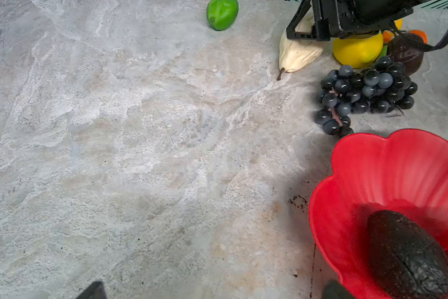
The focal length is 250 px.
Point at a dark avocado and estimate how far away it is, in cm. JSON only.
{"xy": [410, 263], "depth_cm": 20.5}
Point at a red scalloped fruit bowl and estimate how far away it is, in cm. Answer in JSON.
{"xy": [412, 174], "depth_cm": 28.9}
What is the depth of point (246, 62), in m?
0.411
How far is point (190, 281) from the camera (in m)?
0.233
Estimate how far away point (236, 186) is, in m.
0.289
